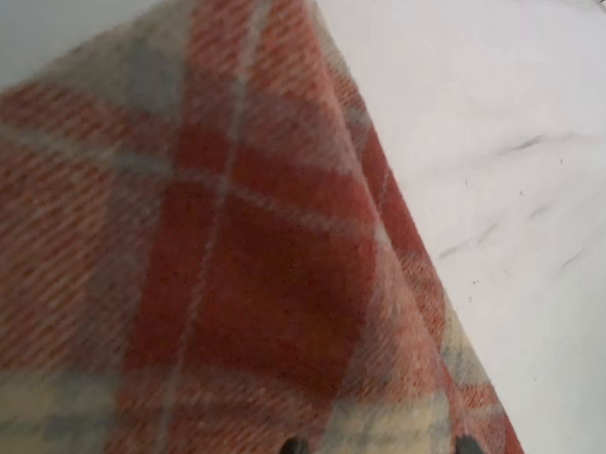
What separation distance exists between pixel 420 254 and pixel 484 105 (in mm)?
87

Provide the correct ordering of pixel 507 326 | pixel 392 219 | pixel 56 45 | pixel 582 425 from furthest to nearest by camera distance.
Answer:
pixel 582 425 > pixel 507 326 > pixel 392 219 > pixel 56 45

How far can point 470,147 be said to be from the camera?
0.657ft

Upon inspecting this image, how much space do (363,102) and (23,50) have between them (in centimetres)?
10.3

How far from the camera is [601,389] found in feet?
0.84

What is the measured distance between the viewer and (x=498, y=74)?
0.22 metres

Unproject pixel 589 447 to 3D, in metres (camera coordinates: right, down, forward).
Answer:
(0.167, 0.120, 0.243)

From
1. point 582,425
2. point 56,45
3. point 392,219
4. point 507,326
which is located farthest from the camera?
point 582,425

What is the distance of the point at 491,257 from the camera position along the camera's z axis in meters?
0.20

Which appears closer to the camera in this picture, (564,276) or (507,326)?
(507,326)

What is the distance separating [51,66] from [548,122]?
24.3 cm

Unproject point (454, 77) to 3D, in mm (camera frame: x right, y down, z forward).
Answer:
(72, -66, 198)

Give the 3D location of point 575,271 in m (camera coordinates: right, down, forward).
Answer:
(0.165, 0.025, 0.249)

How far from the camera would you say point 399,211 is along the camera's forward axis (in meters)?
0.17

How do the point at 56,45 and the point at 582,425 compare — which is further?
the point at 582,425

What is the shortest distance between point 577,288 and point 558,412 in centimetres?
6.8

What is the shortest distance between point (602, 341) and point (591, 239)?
0.06 metres

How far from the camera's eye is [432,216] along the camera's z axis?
183 mm

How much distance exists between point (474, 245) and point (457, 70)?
78mm

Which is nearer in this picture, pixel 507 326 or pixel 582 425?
pixel 507 326

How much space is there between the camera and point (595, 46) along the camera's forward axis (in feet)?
0.95

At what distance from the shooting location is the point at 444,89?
0.19 metres

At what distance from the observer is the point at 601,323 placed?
26.2 cm
